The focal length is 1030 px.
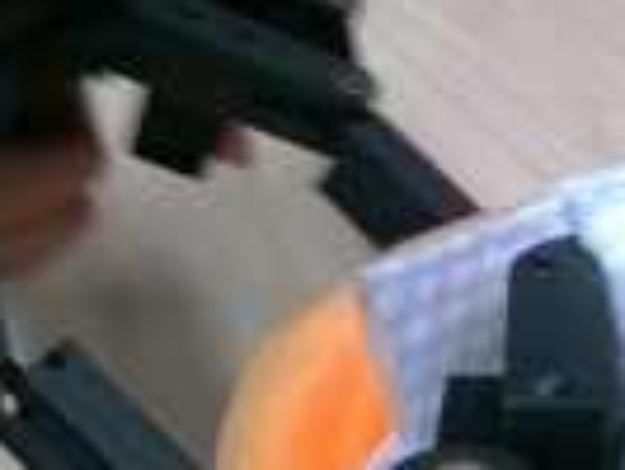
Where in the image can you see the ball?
[265,458]

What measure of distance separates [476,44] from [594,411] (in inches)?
11.70

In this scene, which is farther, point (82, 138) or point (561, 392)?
point (82, 138)

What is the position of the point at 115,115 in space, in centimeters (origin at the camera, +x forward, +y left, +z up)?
(36.1, 6.2, 4.0)

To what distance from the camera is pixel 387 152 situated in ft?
0.65

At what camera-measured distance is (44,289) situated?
309mm

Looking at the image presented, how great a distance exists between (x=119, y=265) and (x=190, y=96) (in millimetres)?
115

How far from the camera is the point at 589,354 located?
0.07 meters

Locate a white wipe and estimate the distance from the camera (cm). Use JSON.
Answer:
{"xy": [448, 303], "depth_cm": 9.6}

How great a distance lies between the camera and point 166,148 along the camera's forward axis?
8.88 inches

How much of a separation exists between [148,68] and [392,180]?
1.96 inches

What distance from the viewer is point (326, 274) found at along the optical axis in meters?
0.29

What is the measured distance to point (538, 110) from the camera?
32.3cm

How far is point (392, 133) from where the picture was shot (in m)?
0.20

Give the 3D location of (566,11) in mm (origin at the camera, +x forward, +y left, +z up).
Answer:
(357, -91, 80)

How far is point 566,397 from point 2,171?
0.17m

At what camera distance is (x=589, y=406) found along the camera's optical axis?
0.07 metres
